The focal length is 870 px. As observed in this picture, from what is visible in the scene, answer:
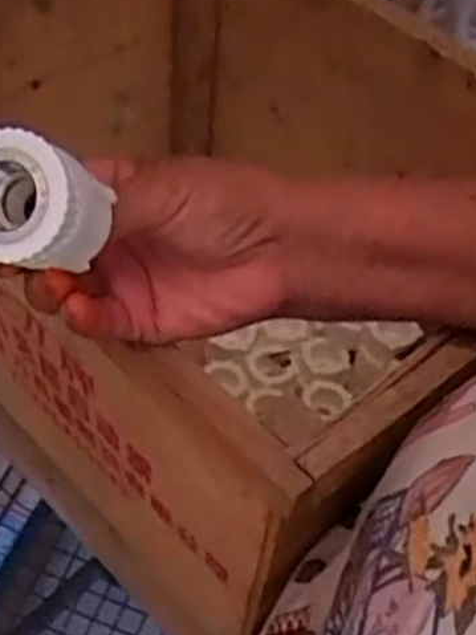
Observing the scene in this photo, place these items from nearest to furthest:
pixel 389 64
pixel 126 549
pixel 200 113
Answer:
pixel 126 549 → pixel 389 64 → pixel 200 113

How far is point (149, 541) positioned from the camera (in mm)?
500

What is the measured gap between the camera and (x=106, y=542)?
55.6 cm

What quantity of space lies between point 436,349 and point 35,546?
646 millimetres

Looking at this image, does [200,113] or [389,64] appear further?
[200,113]

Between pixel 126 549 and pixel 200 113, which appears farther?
pixel 200 113

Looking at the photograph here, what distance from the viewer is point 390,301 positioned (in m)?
0.369

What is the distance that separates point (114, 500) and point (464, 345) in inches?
9.61

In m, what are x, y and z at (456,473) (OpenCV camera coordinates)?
(0.067, 0.048, 0.264)

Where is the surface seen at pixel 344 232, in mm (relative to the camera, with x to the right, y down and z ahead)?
(42, -33, 354)

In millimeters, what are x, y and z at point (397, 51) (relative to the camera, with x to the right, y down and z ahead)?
(102, -169, 584)

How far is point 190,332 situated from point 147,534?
0.606 feet

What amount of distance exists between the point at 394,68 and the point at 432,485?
1.256 ft

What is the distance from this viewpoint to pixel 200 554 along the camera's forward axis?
1.500 ft

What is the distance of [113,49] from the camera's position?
0.679 metres

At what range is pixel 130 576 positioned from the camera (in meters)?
0.542

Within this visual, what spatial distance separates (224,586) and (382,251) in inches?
8.07

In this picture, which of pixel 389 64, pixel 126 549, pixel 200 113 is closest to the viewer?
pixel 126 549

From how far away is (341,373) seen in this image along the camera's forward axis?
644 mm

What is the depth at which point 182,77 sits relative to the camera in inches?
26.89

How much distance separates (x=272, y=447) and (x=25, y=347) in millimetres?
230

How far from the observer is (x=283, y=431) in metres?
0.346
